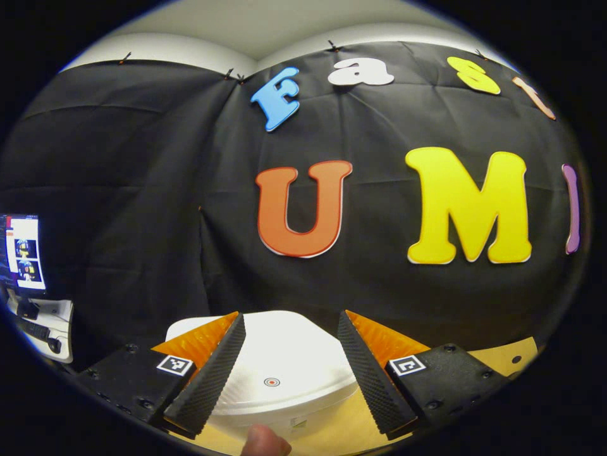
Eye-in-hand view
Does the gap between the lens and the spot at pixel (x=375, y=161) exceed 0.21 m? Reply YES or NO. YES
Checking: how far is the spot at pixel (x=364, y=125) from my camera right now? 47.7 cm or so.
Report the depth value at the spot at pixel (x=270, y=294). 58.7 cm or so.
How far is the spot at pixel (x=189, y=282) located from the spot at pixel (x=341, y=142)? The distance is about 77.0 cm.
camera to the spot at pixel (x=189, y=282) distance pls 67.4 cm from the camera.
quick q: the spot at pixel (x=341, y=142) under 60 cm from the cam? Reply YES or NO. YES
